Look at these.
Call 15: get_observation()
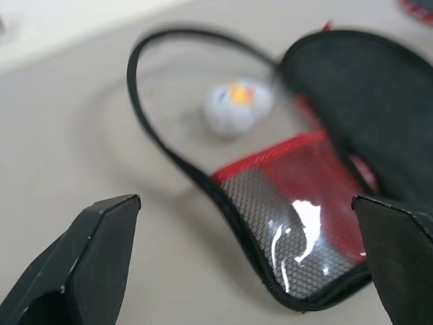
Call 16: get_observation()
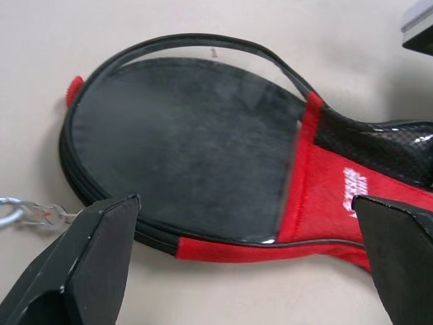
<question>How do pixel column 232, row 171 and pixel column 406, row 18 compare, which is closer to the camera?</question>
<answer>Pixel column 232, row 171</answer>
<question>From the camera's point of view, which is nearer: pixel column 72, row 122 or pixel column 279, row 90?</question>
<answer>Pixel column 72, row 122</answer>
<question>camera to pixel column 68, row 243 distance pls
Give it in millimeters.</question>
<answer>Approx. 67mm</answer>
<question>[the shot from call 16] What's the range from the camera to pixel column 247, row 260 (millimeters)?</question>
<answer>Approx. 164mm</answer>
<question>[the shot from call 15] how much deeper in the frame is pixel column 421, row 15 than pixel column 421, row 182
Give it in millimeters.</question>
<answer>Approx. 160mm</answer>
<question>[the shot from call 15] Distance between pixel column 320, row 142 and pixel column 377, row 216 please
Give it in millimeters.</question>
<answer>Approx. 190mm</answer>
